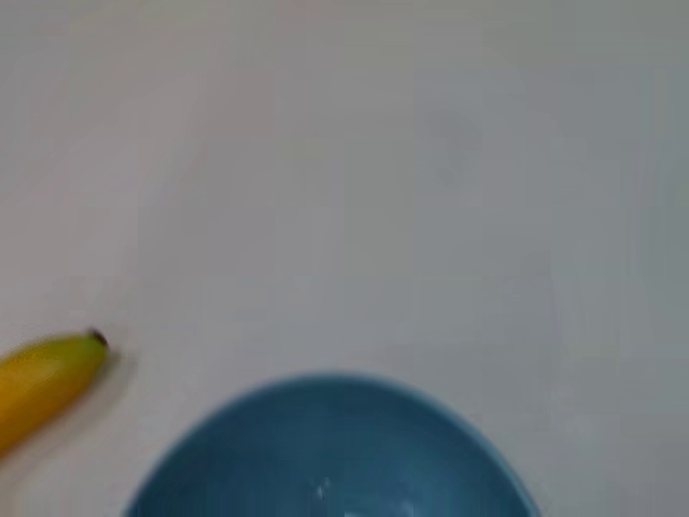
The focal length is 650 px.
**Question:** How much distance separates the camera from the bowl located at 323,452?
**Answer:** 285 millimetres

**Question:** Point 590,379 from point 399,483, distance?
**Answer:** 99 millimetres

